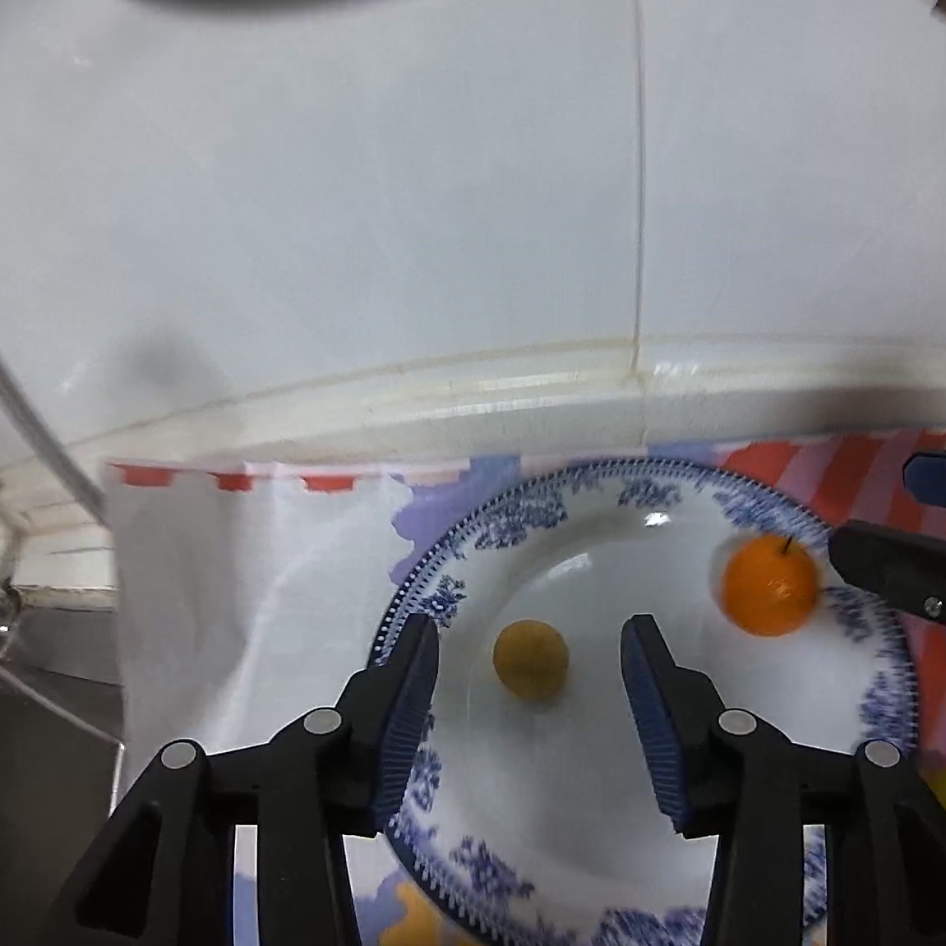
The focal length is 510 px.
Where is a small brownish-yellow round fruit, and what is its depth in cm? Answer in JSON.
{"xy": [532, 658], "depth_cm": 16.8}
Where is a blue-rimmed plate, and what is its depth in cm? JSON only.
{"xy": [528, 825], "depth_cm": 14.7}
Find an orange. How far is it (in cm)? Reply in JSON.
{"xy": [770, 580], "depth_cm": 16.7}
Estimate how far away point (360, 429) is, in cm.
22.9
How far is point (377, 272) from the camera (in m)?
0.18
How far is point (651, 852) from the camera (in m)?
0.14
